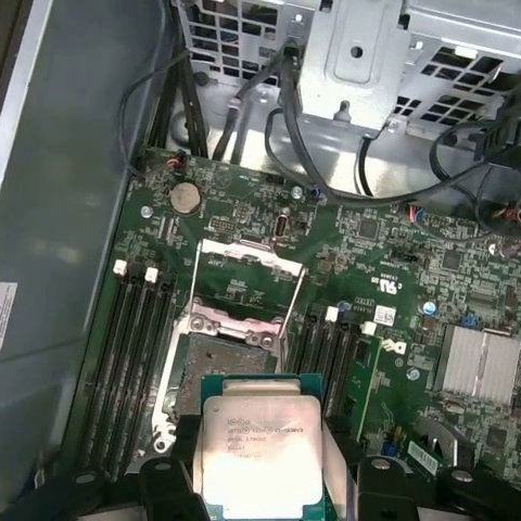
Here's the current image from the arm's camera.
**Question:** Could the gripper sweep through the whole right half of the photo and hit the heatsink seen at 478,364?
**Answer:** Yes.

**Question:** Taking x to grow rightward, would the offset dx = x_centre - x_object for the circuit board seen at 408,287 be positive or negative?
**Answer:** Negative.

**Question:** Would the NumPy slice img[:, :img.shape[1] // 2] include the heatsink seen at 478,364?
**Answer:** No.

